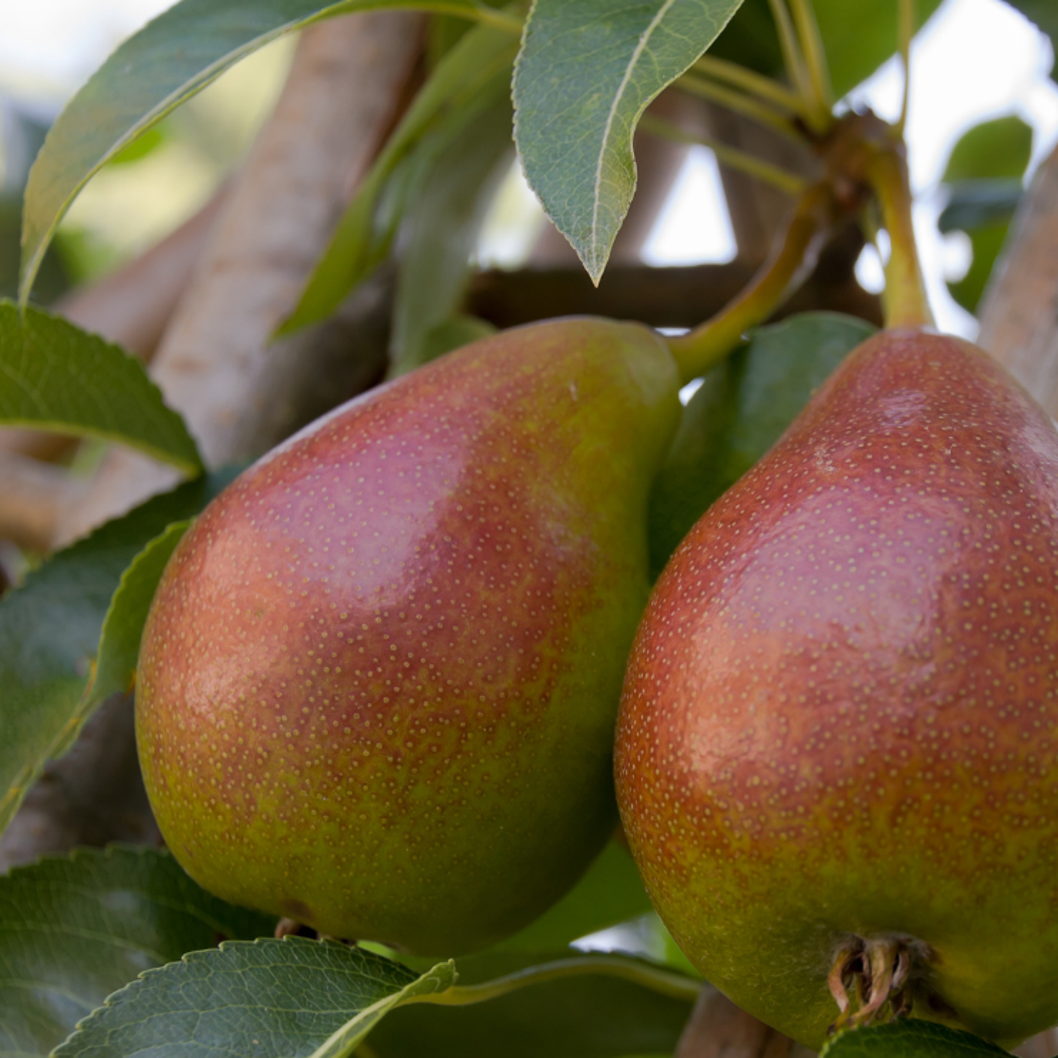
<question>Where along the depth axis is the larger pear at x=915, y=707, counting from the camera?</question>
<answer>207 millimeters</answer>
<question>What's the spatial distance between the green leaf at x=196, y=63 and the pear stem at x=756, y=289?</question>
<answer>86 millimeters</answer>
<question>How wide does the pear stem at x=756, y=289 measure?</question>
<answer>6 millimeters</answer>
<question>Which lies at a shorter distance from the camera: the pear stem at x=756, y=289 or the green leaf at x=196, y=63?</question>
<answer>the green leaf</answer>
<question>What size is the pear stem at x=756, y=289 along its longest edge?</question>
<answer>36 millimeters</answer>
